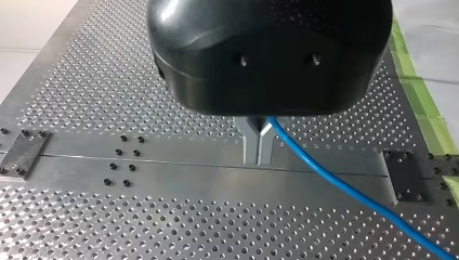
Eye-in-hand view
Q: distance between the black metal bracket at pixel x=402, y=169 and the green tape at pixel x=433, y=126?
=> 13.9 cm
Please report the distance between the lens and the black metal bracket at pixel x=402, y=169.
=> 53.7 cm
